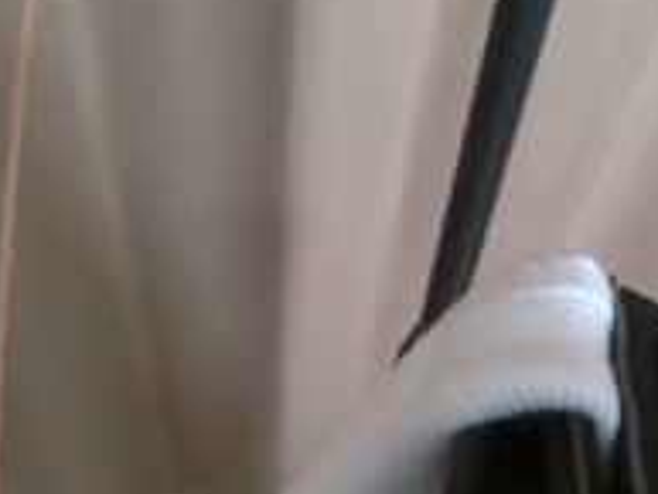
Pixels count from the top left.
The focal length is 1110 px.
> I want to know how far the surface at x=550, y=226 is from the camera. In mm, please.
about 884 mm
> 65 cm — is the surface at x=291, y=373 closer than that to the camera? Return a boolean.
false
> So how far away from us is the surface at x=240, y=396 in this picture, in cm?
about 102.9 cm
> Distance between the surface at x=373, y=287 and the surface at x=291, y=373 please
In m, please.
about 0.110 m
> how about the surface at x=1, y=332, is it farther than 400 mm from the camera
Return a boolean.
true
